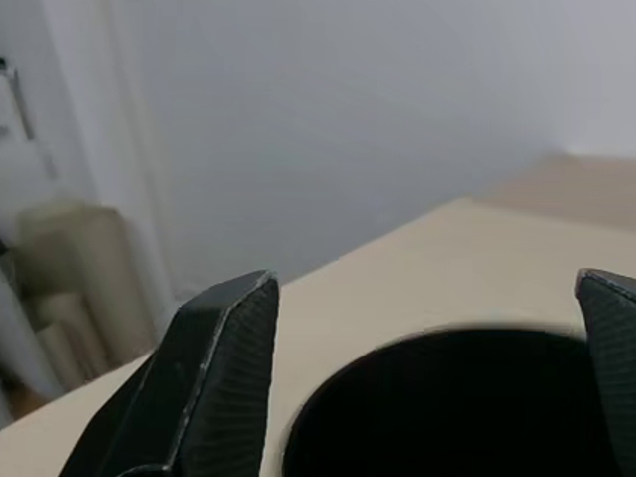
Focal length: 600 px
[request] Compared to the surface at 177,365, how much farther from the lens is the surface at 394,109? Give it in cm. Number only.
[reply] 72.4
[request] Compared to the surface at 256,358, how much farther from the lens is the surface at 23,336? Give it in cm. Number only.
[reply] 98.7
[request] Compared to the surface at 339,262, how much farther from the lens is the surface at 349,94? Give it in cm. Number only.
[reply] 32.6
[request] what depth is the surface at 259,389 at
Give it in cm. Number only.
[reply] 8.7
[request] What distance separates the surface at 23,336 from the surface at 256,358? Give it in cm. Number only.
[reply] 111.5
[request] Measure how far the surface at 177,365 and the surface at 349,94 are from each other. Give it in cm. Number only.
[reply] 79.1
